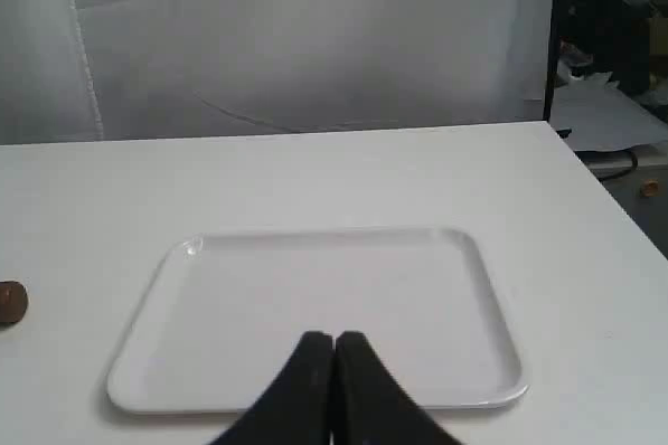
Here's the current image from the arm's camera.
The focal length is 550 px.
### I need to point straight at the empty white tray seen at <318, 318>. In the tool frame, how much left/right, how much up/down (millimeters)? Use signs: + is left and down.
(+4, +116)

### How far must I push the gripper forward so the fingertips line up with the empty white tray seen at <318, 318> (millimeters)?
259

